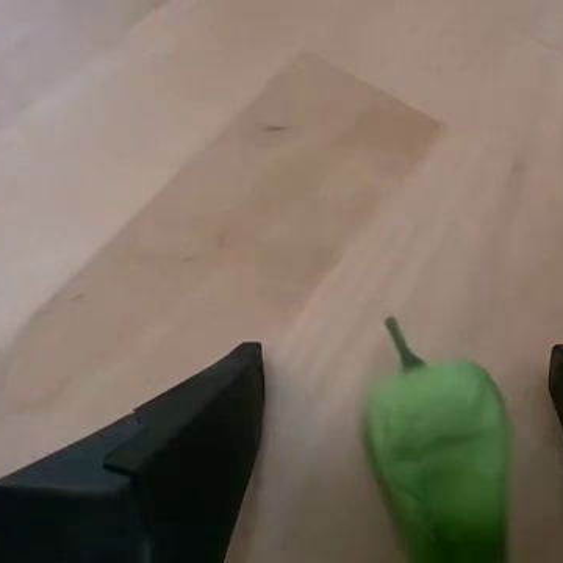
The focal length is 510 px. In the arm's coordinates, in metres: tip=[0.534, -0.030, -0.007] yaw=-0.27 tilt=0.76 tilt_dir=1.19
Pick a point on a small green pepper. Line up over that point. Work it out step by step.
Small green pepper: pixel (437, 446)
Where the gripper would land: (406, 376)
Gap right in the picture ≈ 0.004 m
Gap up in the picture ≈ -0.015 m
Picture right, in the arm's axes = (cos(yaw), sin(yaw)) = (cos(-0.27), sin(-0.27)) = (0.964, -0.267)
Picture up, in the arm's axes = (-sin(yaw), cos(yaw)) = (0.267, 0.964)
Move = gap right × picture right + gap up × picture up = 0.004 × (0.964, -0.267) + (-0.015) × (0.267, 0.964) = (0.000, -0.016) m
Target = tip + move = (0.534, -0.030) + (0.000, -0.016) = (0.534, -0.046) m
Distance to move = √(0.000² + (-0.016)²) = 0.016 m
Lined up to begin with (within 0.02 m)? 0.016 < 0.02, so yes
